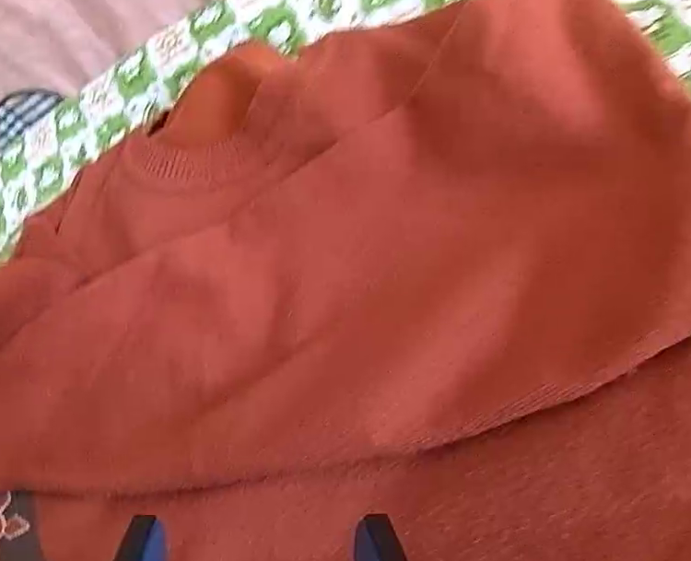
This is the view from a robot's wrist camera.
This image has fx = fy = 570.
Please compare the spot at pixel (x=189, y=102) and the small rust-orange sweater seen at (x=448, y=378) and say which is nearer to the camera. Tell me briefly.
I'd say the small rust-orange sweater seen at (x=448, y=378).
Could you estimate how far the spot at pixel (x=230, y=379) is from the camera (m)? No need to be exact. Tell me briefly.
It's about 0.24 m away.
